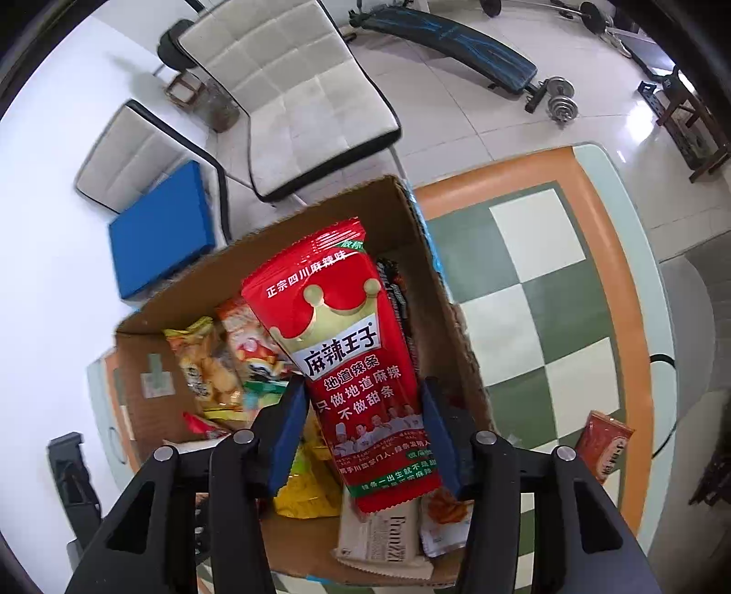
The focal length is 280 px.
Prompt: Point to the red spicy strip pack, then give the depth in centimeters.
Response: (352,361), 10.7 cm

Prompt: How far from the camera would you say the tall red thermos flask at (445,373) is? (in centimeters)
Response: I can't tell, because I don't see any tall red thermos flask.

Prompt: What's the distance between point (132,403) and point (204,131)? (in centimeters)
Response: about 190.3 cm

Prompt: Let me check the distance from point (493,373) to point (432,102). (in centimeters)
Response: about 136.5 cm

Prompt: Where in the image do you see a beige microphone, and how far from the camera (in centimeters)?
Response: I don't see the beige microphone anywhere in the frame.

